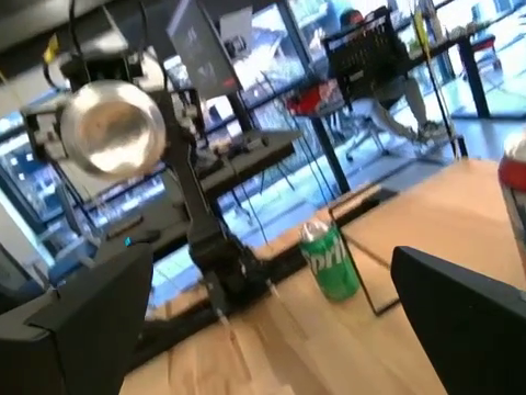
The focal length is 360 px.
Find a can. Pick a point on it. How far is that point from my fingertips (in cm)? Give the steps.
Where the fingertips would meet: at (282, 258), depth ≈ 10.9 cm
Can: at (322, 246), depth ≈ 52.1 cm
Forward = object depth - fingertip depth = 52.1 - 10.9 = 41.2 cm
Right of the fingertips ≈ 9.9 cm
Down from the fingertips ≈ 5.3 cm
Distance = sqrt(forward^2 + right^2 + down^2) = sqrt(41.2^2 + 9.9^2 + 5.3^2) = 42.7 cm
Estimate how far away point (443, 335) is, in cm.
8.3
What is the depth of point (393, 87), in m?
2.542
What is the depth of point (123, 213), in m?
3.196
